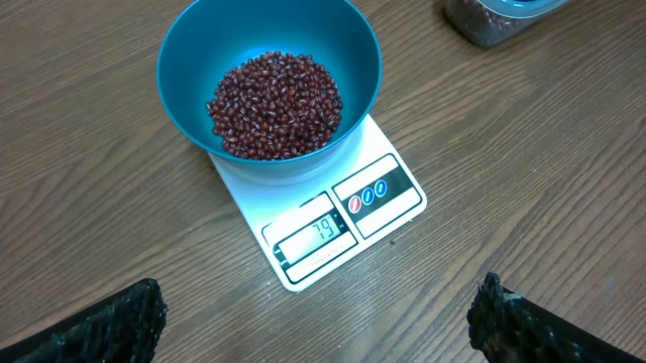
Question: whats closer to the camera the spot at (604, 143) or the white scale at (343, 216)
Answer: That would be the white scale at (343, 216).

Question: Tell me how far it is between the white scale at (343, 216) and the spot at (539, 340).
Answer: Best guess: 22.6cm.

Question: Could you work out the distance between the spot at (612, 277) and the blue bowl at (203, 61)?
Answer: Looks like 42.1cm.

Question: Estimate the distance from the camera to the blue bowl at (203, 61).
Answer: It's roughly 28.6cm from the lens.

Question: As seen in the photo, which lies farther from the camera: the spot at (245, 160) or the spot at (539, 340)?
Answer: The spot at (245, 160) is deeper.

